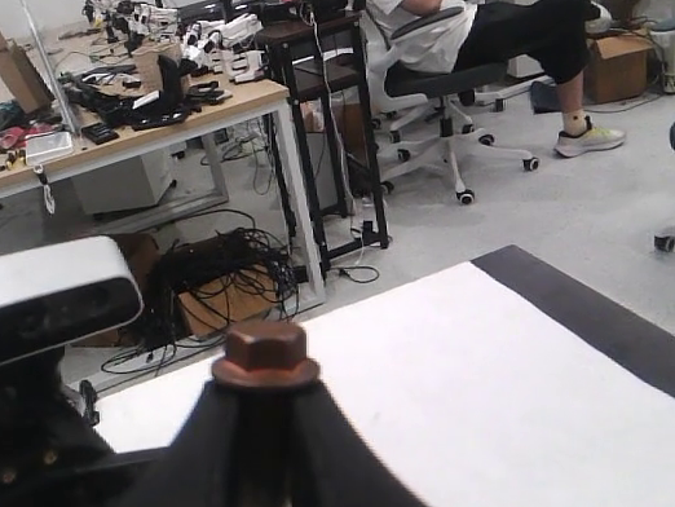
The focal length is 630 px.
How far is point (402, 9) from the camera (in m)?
2.250
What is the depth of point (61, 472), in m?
0.195
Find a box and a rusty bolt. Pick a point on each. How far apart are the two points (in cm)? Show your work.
Box: at (616, 73), depth ≈ 297.3 cm
Rusty bolt: at (265, 355), depth ≈ 10.9 cm
Gap across the image ≈ 185.1 cm
Depth gap = 297.3 − 10.9 = 286.4 cm
Straight-line distance = √(gap across the image² + depth gap²) = √(185.1² + 286.4²) = 341.0 cm
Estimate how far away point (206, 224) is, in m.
2.918
